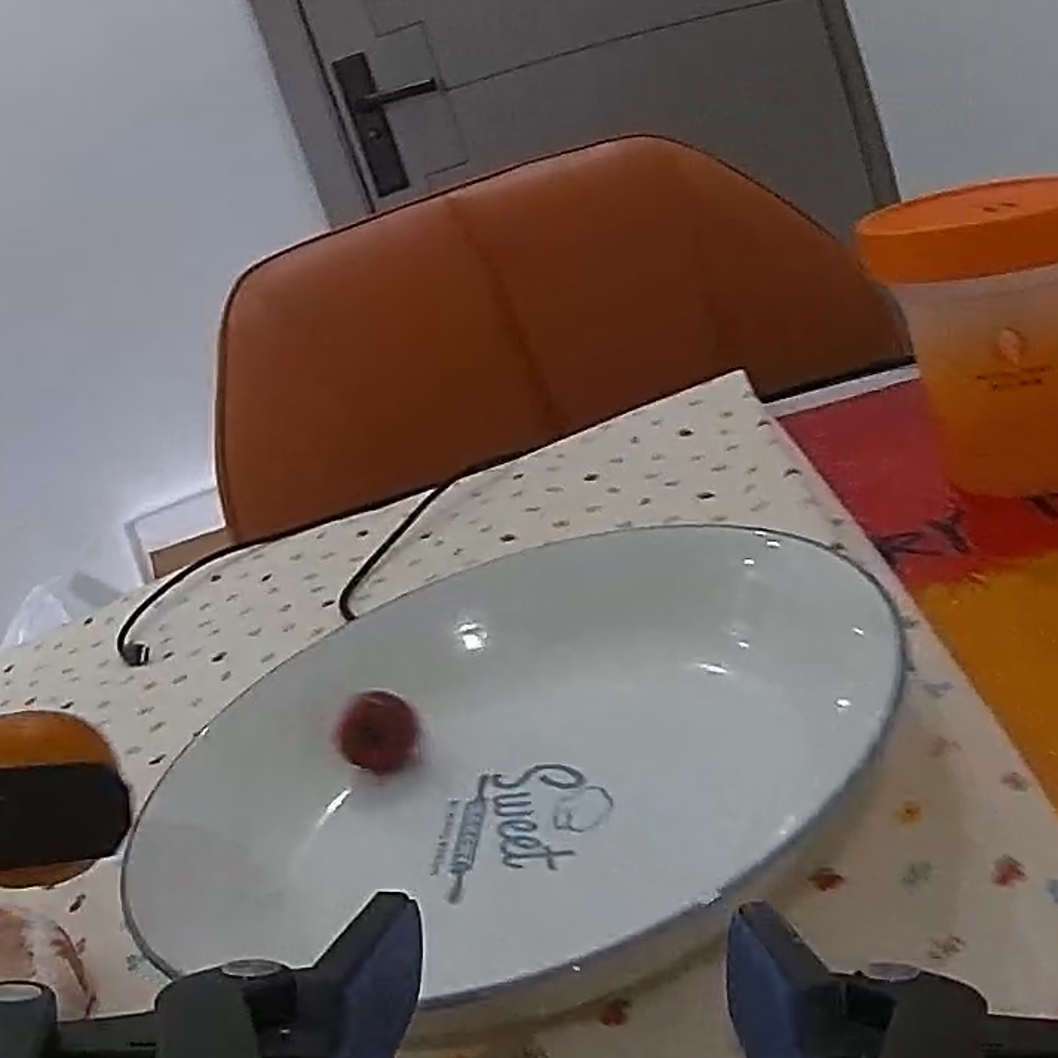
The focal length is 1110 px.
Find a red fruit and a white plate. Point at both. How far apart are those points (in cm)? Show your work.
Red fruit: pixel (376, 730), depth ~ 32.3 cm
White plate: pixel (640, 711), depth ~ 31.3 cm
Difference across the image ~ 7.7 cm
Depth difference = 32.3 - 31.3 = 1.0 cm
Total distance = sqrt(difference across the image**2 + depth difference**2) = sqrt(7.7**2 + 1.0**2) = 7.8 cm
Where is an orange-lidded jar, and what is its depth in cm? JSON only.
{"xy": [994, 275], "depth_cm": 33.3}
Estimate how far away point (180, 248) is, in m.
1.612
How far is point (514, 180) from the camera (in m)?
0.753
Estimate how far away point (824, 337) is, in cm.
72.3
